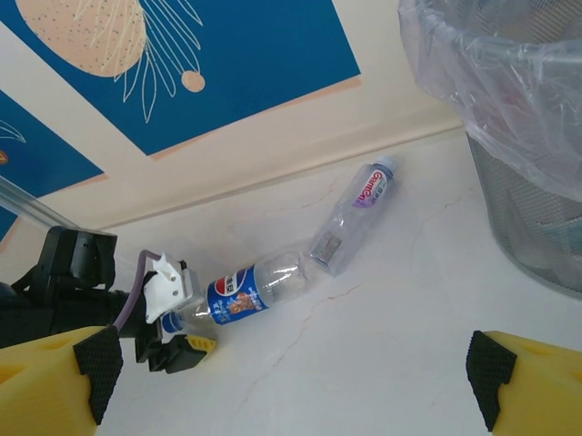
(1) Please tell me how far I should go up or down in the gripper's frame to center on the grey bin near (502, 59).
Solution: 2.5 inches up
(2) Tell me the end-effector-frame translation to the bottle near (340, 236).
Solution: 2.5 inches right; 6.3 inches down; 13.4 inches forward
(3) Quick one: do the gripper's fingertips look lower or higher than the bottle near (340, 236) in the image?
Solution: lower
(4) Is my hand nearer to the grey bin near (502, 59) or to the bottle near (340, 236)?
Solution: the grey bin
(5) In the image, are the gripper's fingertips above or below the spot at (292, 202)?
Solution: below
